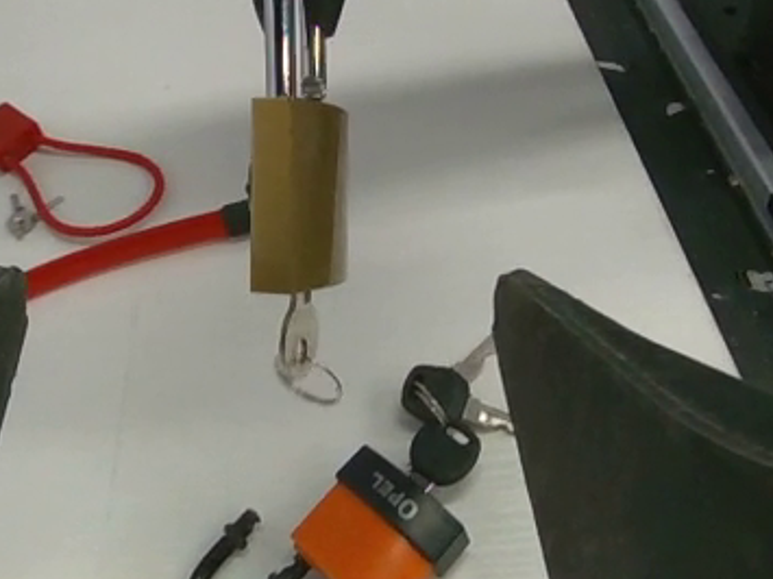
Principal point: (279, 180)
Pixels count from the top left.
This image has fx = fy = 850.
Prompt: in camera coordinates (x right, y down, z forward), what is the position of the small key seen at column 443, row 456? use inches.
Response: (2.3, 3.7, 11.4)

Prompt: Identify the brass padlock and give its position relative to the camera as x, y, z in inches, using the axes x right, y down, z forward.
Response: (0.2, -0.4, 6.5)

